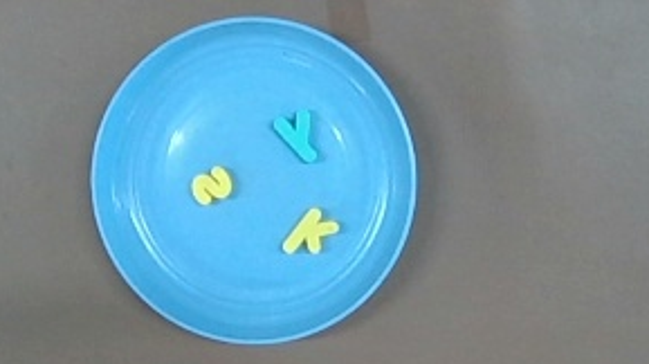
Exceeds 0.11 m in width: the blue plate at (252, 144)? yep
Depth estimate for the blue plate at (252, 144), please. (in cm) 54.5 cm from the camera.
